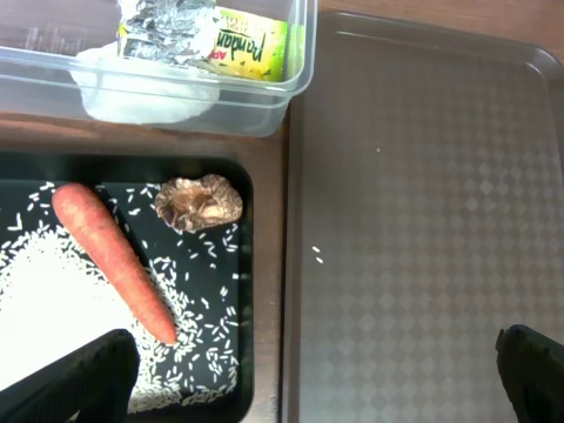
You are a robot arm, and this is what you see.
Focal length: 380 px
Seen from the wrist camera, the rice at pixel 21,307 is offset from the fingertips by 8.2 inches to the left.
The approach depth from the fingertips to the tissue at pixel 133,95 is about 7.8 inches.
Straight-line range from the fingertips to the wrapper at pixel 248,47: 11.1 inches.
The gap from the gripper tips to the foil at pixel 169,28 is around 10.4 inches.
Measured sideways from the fingers, the position of the carrot at pixel 114,273 is 5.6 inches to the left.
The horizontal offset in the image from the tool tip to the tissue at pixel 133,95 is 5.0 inches to the left.
Only counting the approach direction, the black tray at pixel 243,270 is forward of the fingertip plane by 7.1 inches.
